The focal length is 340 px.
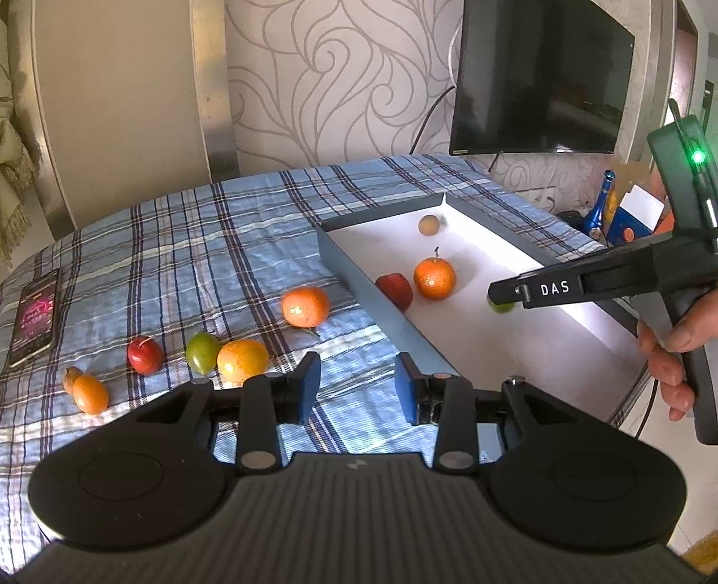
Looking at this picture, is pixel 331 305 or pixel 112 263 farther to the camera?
pixel 112 263

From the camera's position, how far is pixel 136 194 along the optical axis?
0.48 meters

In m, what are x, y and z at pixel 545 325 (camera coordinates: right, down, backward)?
(0.170, 0.039, -0.269)

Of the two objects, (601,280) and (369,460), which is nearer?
(369,460)

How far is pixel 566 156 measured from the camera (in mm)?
1018

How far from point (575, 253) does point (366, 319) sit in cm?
30.1

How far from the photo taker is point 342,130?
2.117 feet

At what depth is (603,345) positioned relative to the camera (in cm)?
24.5

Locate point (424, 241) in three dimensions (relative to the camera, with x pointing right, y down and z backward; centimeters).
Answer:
(7.7, -4.7, -38.0)

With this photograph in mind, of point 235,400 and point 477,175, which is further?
point 477,175

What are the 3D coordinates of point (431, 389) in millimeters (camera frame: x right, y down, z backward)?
(24, 35, -104)

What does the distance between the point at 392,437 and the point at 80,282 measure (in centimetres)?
40.3

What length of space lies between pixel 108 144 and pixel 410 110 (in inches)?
24.35

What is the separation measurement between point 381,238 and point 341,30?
45.6cm

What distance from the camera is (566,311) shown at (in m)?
0.28

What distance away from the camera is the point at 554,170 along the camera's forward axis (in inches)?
40.36

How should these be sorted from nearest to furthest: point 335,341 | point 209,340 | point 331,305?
point 209,340
point 335,341
point 331,305

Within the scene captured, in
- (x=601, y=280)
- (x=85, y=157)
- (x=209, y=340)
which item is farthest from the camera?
(x=85, y=157)

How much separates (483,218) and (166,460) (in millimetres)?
367

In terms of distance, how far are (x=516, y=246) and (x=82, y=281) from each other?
1.689 feet

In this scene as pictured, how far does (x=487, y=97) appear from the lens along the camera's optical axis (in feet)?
2.08

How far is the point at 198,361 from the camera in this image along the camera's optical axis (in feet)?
0.75

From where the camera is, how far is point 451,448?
0.211ft
